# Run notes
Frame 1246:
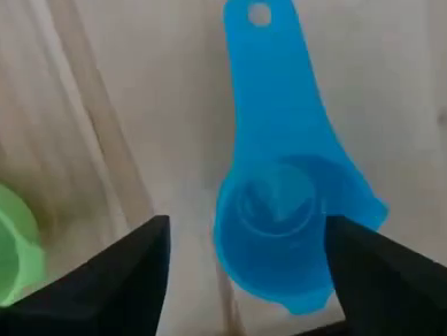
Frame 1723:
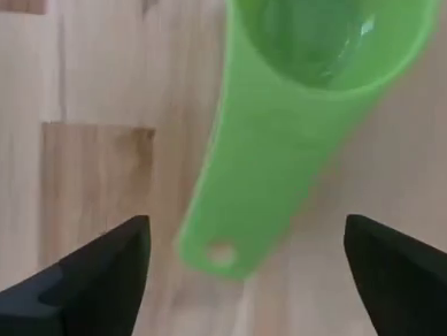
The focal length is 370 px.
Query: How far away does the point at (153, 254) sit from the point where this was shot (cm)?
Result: 15.2 cm
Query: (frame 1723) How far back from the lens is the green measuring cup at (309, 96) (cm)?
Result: 10.7 cm
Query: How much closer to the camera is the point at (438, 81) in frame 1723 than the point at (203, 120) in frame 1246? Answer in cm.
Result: 3.4 cm
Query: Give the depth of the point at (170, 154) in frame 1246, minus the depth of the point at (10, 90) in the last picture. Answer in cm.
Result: 5.1 cm
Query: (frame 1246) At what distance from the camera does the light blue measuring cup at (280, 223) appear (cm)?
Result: 17.2 cm
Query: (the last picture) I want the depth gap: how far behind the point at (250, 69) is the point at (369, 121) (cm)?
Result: 4.8 cm
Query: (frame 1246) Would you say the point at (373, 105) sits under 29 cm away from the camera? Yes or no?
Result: Yes
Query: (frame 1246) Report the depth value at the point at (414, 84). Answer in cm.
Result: 19.8 cm
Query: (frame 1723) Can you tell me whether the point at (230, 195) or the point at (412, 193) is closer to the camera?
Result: The point at (230, 195)
